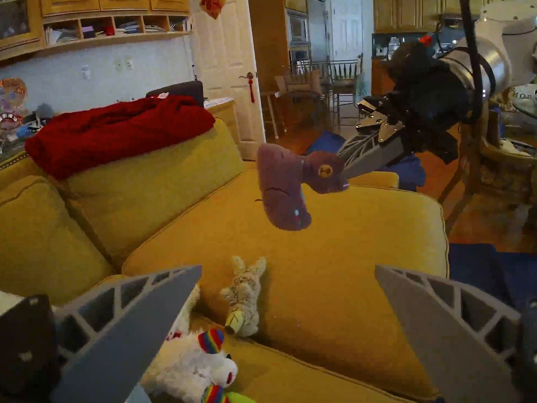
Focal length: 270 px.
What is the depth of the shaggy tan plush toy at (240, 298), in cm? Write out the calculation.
Physical size: about 12.4 cm
Endpoints: (235, 334), (245, 264)
Size in the image = sqrt((245 - 235)^2 + (334 - 264)^2) = 71 px
Depth = focal length * physical size / size in the image = 270 * 12.4 / 71 = 47.2 cm
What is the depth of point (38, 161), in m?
0.600
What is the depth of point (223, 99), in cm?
250.4
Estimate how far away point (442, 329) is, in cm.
6.7
